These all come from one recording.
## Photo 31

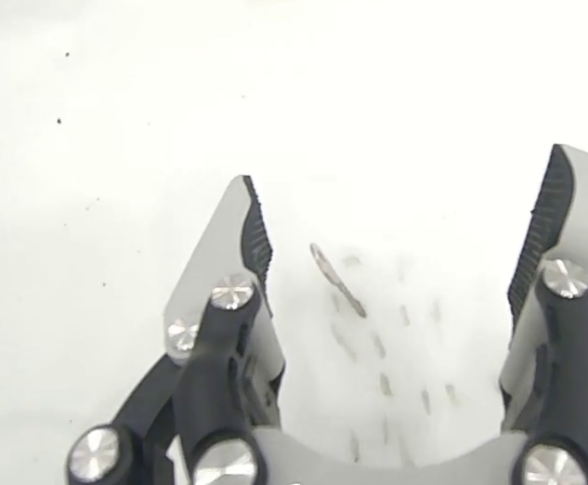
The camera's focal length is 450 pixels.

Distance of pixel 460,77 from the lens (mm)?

208

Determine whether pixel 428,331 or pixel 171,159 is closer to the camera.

pixel 428,331

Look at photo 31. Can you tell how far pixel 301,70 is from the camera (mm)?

232

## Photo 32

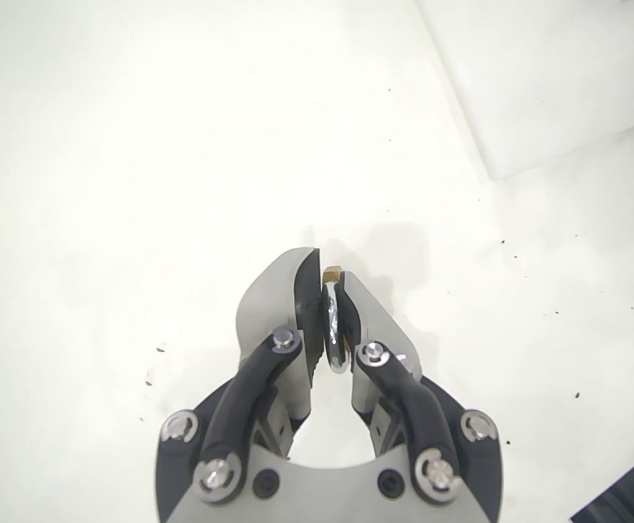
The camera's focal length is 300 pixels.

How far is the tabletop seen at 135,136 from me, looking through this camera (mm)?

175

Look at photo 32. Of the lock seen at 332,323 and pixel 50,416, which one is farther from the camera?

pixel 50,416

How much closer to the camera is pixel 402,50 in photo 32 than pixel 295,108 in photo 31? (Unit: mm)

69

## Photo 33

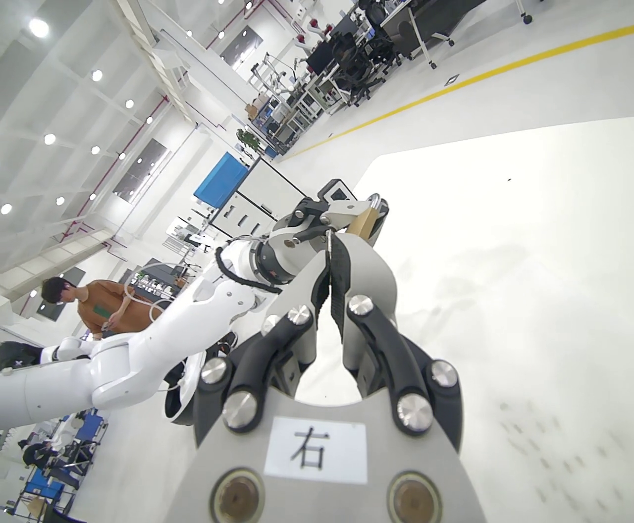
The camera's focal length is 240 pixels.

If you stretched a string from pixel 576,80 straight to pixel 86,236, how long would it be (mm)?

7636

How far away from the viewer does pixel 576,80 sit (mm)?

1154

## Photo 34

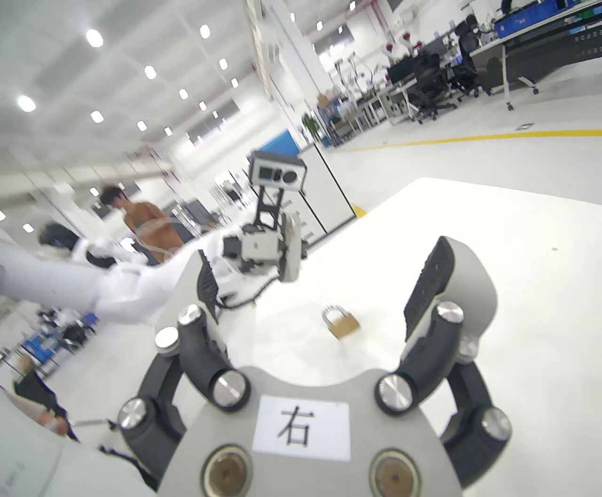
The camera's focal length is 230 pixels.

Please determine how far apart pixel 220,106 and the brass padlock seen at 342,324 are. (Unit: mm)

6666

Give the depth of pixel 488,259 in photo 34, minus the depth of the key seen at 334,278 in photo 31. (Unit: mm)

127

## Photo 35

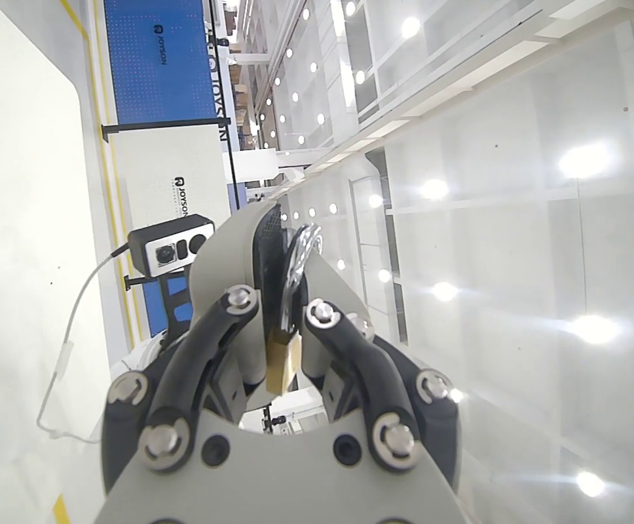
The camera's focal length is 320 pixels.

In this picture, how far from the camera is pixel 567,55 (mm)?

3866

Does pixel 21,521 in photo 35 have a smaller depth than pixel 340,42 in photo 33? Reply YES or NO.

YES

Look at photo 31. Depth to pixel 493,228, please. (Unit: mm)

179

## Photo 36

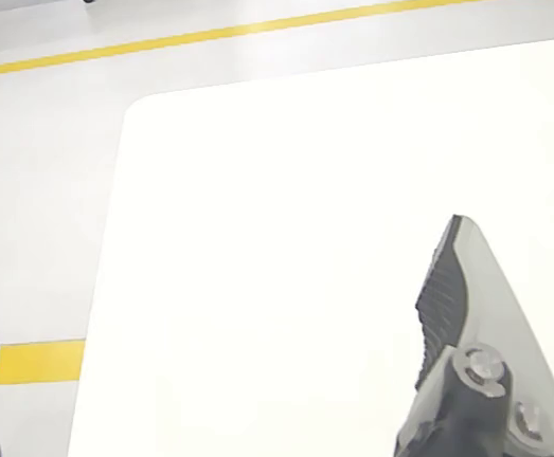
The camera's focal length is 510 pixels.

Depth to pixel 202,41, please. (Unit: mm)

2056

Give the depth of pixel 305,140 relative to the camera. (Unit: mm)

442

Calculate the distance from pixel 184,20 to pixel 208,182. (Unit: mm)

2044

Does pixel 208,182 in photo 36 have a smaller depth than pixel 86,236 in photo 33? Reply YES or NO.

YES

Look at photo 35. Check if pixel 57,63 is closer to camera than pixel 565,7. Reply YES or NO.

YES

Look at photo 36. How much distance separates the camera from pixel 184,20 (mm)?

2212

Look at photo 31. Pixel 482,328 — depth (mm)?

168

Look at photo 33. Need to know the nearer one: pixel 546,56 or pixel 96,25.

pixel 546,56

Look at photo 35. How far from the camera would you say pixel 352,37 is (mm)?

6471

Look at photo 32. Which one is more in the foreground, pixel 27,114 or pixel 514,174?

pixel 514,174

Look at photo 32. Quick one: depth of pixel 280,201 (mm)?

168

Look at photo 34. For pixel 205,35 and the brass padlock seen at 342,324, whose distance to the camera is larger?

pixel 205,35

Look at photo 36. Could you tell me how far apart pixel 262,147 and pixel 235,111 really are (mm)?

61

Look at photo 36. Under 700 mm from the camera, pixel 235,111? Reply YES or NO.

YES

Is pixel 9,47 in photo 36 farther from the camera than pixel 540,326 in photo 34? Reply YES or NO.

YES

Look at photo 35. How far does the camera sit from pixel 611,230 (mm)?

4092

